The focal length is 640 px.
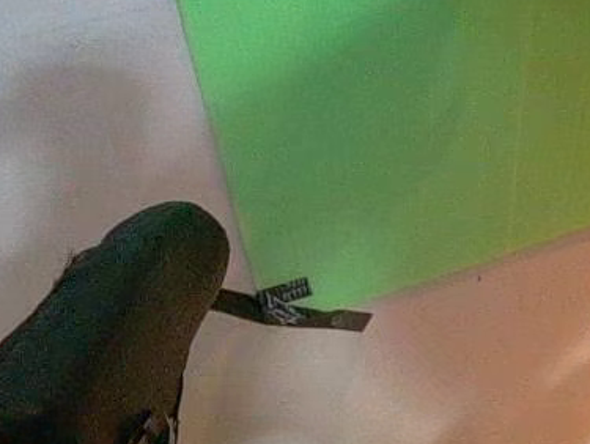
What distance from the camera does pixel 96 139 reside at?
281 mm

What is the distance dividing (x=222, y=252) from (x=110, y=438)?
40 millimetres

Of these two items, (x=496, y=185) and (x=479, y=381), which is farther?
(x=479, y=381)

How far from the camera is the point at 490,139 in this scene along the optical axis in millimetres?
335

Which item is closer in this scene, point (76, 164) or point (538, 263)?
point (76, 164)

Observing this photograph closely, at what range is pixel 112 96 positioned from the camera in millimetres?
271

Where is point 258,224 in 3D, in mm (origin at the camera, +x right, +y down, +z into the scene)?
(-18, 1, 331)

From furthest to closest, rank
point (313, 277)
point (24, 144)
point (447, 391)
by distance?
point (447, 391) > point (313, 277) > point (24, 144)

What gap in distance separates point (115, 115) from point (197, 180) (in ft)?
0.162

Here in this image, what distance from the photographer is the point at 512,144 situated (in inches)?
13.43

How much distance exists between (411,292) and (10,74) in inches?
9.81

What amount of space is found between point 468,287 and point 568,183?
91 mm

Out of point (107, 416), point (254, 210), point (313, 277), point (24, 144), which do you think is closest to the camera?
point (107, 416)

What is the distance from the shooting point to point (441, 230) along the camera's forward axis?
0.368m

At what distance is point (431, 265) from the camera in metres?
0.384

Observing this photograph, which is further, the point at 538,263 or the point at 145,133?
the point at 538,263

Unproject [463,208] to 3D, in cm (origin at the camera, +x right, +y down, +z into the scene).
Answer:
(9.7, -0.8, 36.2)

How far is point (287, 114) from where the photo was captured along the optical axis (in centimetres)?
29.6

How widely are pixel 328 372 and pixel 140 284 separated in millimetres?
359

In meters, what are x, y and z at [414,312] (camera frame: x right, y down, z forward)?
(0.077, 0.058, 0.408)

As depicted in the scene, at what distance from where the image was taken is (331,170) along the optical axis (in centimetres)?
32.2

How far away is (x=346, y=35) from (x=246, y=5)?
1.85 inches

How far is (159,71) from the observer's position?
270mm
